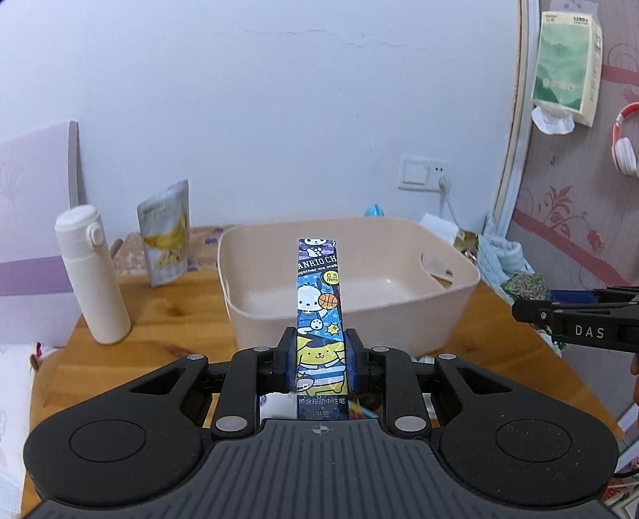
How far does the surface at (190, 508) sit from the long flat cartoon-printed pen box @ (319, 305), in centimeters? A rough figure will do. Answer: Close to 12 cm.
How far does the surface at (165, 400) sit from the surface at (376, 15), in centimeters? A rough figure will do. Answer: Close to 78 cm.
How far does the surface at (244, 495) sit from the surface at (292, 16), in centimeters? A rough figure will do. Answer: Close to 72 cm.
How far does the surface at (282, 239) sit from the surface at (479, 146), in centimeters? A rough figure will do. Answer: Close to 69 cm.
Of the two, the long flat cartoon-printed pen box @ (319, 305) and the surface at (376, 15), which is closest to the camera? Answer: That's the long flat cartoon-printed pen box @ (319, 305).
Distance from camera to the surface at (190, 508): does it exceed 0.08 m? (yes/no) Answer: no
